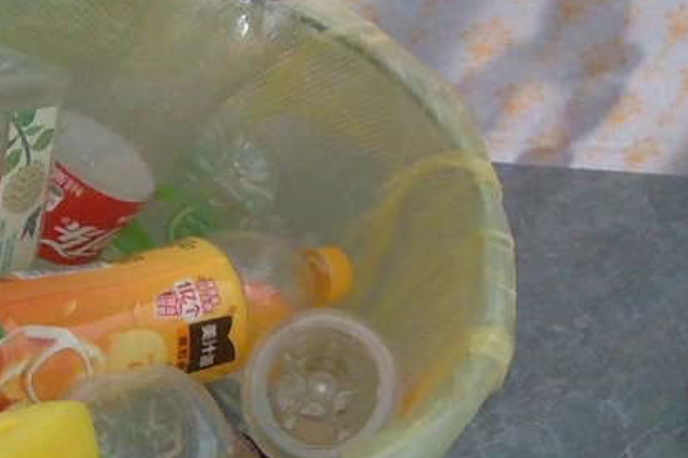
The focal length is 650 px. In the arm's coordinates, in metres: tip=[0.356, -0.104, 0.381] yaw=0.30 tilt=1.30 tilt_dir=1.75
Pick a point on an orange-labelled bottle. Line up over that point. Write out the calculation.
Orange-labelled bottle: pixel (98, 333)
Spot straight below the gripper: below the picture
Gap right in the picture ≈ -0.065 m
Gap up in the picture ≈ 0.085 m
Picture right, in the arm's axes = (cos(yaw), sin(yaw)) = (cos(0.30), sin(0.30)) = (0.955, 0.296)
Picture up, in the arm's axes = (-sin(yaw), cos(yaw)) = (-0.296, 0.955)
Move = gap right × picture right + gap up × picture up = -0.065 × (0.955, 0.296) + 0.085 × (-0.296, 0.955) = (-0.087, 0.062) m
Goal = tip + move = (0.356, -0.104) + (-0.087, 0.062) = (0.269, -0.042) m
Distance to move = √((-0.087)² + 0.062²) = 0.107 m
Lined up before moving (within 0.02 m)? 0.107 ≥ 0.02, so no
